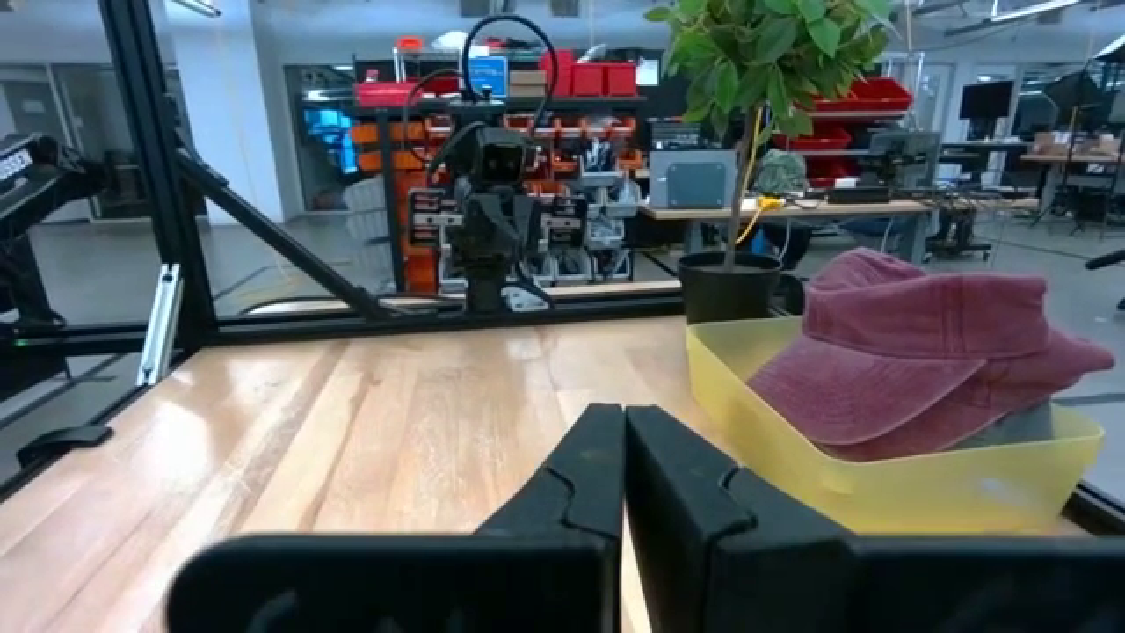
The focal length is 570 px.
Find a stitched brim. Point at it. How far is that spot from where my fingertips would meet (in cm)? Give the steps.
Where the fingertips would meet: at (621, 418), depth ≈ 10.9 cm
Stitched brim: at (846, 392), depth ≈ 38.7 cm
Forward = object depth - fingertip depth = 38.7 - 10.9 = 27.8 cm
Right of the fingertips ≈ 18.0 cm
Down from the fingertips ≈ 3.0 cm
Total distance = sqrt(forward^2 + right^2 + down^2) = sqrt(27.8^2 + 18.0^2 + 3.0^2) = 33.3 cm
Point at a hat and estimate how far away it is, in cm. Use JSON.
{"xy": [907, 327], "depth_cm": 37.6}
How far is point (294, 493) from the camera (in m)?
0.415
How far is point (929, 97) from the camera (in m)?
4.598
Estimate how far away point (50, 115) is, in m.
4.106
